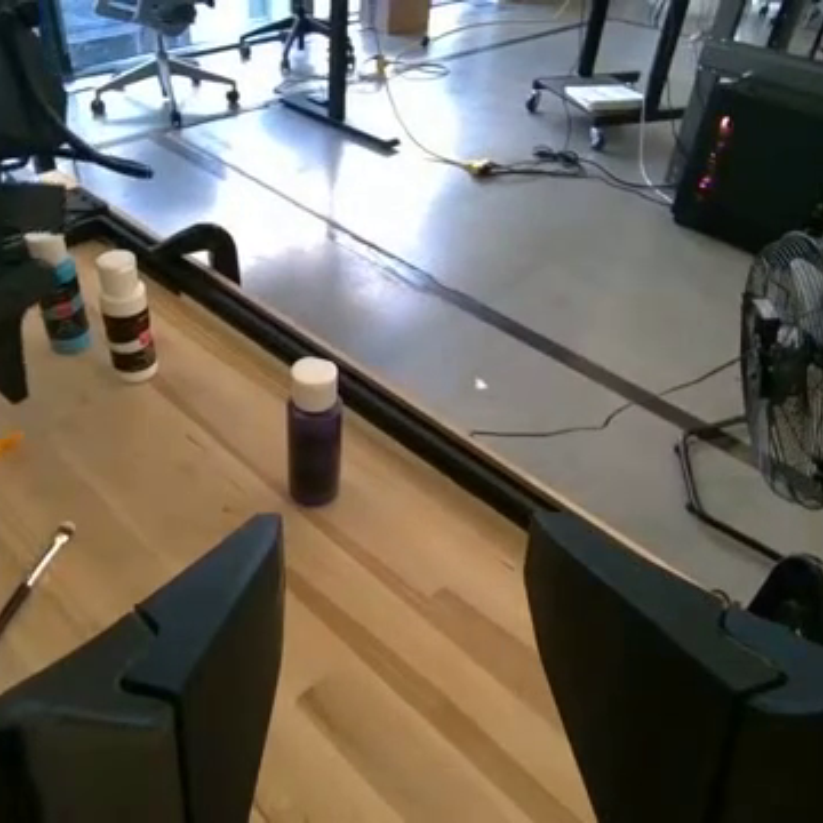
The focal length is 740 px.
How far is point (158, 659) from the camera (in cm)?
6.3
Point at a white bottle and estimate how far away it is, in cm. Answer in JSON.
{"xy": [120, 286], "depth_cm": 52.5}
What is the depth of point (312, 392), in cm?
42.6
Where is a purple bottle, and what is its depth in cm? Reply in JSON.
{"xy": [314, 408], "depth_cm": 43.2}
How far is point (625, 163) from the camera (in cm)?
318.5
